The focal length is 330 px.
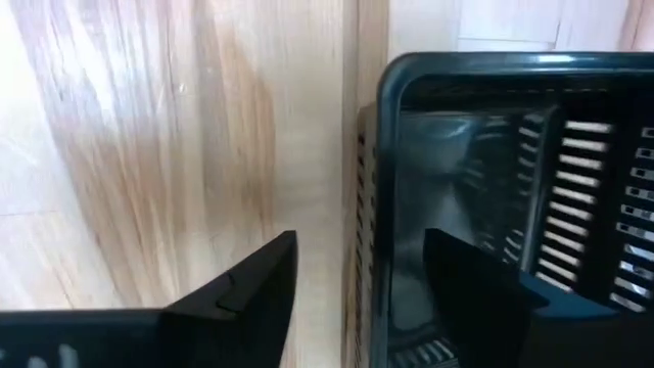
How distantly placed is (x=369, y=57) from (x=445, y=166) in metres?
0.052

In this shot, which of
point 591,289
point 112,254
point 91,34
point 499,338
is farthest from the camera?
point 591,289

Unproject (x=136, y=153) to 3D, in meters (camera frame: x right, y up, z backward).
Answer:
(-0.060, 0.010, -0.102)

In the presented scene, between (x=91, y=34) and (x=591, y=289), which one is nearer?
(x=91, y=34)

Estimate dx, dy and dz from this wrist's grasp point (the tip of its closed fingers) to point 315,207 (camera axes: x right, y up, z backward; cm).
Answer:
(-1.6, 1.2, -1.4)

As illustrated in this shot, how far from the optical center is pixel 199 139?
10.5cm

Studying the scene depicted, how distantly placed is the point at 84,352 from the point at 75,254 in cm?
9.0

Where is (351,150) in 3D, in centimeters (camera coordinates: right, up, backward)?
(0.8, 1.3, -12.0)

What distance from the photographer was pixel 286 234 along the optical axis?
102 mm

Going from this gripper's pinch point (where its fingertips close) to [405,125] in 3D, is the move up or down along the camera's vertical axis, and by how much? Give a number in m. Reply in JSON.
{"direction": "up", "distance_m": 0.042}

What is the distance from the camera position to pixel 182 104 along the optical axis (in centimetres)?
10.1

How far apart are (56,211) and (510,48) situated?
16.7cm

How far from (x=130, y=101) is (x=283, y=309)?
0.074m

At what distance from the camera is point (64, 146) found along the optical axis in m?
0.096

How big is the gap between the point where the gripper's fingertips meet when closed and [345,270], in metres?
0.030

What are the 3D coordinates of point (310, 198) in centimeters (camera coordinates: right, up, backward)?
(-0.7, -0.4, -12.2)

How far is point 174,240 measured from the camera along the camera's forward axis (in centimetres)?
11.3

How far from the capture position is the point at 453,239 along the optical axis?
0.095 meters

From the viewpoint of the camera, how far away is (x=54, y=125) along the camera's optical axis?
9.4 cm

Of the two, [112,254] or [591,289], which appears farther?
[591,289]

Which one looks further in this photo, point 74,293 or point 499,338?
point 74,293

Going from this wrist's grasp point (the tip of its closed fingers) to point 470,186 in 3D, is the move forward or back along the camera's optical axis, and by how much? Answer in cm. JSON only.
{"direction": "forward", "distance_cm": 2.9}

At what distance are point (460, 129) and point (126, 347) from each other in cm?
12.4

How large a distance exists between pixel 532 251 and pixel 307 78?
0.131m

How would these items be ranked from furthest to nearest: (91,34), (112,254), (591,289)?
1. (591,289)
2. (112,254)
3. (91,34)

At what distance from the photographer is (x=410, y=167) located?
130 millimetres

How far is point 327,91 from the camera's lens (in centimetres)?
11.2
